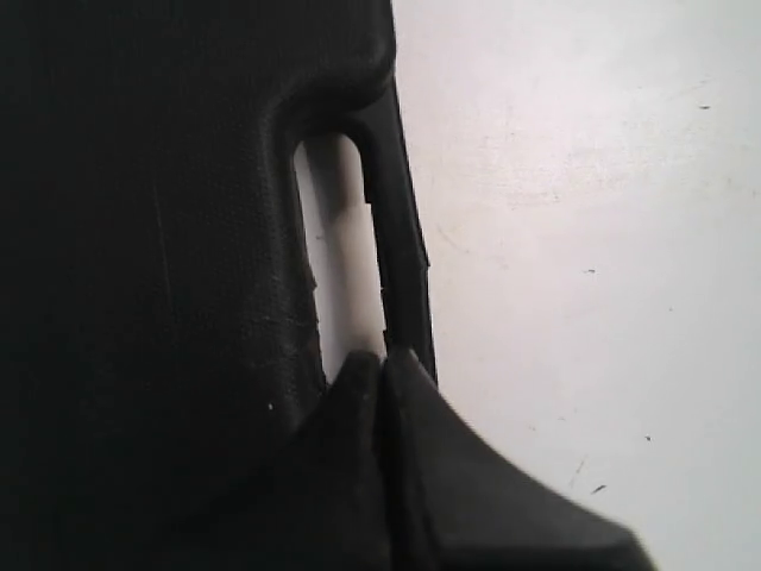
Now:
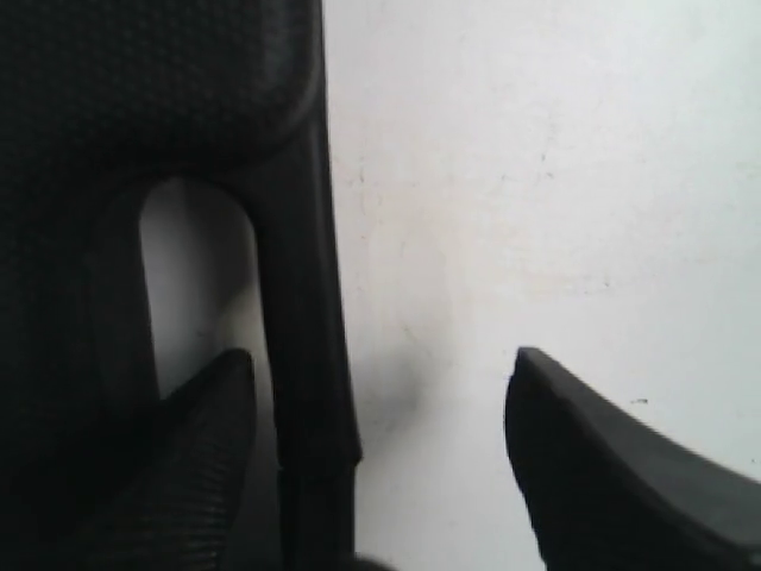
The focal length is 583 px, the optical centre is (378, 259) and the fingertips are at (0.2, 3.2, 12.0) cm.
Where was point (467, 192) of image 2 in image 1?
[466, 146]
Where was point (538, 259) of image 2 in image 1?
[513, 184]
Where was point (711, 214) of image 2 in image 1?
[611, 152]
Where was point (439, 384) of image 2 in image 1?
[463, 265]
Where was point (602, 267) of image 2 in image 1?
[551, 187]
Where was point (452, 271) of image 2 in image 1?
[463, 194]
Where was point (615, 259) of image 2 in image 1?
[558, 182]
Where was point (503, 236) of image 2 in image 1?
[490, 171]
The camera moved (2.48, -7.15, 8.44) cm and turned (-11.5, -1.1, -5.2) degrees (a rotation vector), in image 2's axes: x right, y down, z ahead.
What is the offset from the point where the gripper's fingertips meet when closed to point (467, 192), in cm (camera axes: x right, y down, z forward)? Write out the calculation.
In image 1: (466, 146)
Lens distortion: small
With the camera's turn undone = (466, 146) rotated by (11.5, 1.1, 5.2) degrees = (499, 27)
Parallax in y = 27 − 192 = -165 px
Pixels from centre = 27 − 259 = -232 px
Depth = (focal length × move down − pixels from centre × move ahead) ÷ parallax = (583 × (-7.15) − (-232) × 8.44) ÷ (-165) = (-4168.45 − (-1958.08)) ÷ (-165) = -2210.37 ÷ (-165) = 13.4 cm
Right of the camera = (x − centre x) × depth ÷ focal length = (467 − 378) × 13.4 ÷ 583 = 2.0 cm
Down from the camera = (y − centre y) × depth ÷ focal length = (192 − 259) × 13.4 ÷ 583 = -1.5 cm
Offset = (right, down, depth) − fingertips = (2.0, -1.5, 13.4) − (0.2, 3.2, 12.0) = (1.8, -4.7, 1.4) cm
Between the fingers? no
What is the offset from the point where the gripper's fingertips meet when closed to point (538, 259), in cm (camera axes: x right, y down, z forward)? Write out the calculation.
In image 1: (513, 184)
Lens distortion: small
With the camera's turn undone = (513, 184) rotated by (11.5, 1.1, 5.2) degrees = (543, 74)
Parallax in y = 74 − 259 = -185 px
Pixels from centre = 74 − 259 = -185 px
Depth = (focal length × move down − pixels from centre × move ahead) ÷ parallax = (583 × (-7.15) − (-185) × 8.44) ÷ (-185) = (-4168.45 − (-1561.4)) ÷ (-185) = -2607.05 ÷ (-185) = 14.1 cm
Right of the camera = (x − centre x) × depth ÷ focal length = (538 − 378) × 14.1 ÷ 583 = 3.9 cm
Down from the camera = (y − centre y) × depth ÷ focal length = (259 − 259) × 14.1 ÷ 583 = 0.0 cm
Offset = (right, down, depth) − fingertips = (3.9, 0.0, 14.1) − (0.2, 3.2, 12.0) = (3.7, -3.2, 2.1) cm
Between the fingers? no
